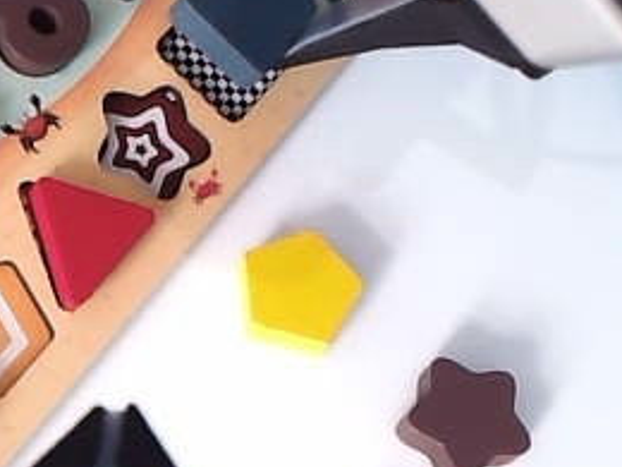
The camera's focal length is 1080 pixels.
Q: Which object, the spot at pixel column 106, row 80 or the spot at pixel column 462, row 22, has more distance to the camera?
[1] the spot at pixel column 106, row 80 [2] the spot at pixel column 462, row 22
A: [1]
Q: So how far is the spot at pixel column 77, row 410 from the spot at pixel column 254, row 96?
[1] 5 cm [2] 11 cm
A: [2]
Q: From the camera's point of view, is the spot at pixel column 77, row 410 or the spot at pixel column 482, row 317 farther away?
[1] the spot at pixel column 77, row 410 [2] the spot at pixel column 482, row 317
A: [2]
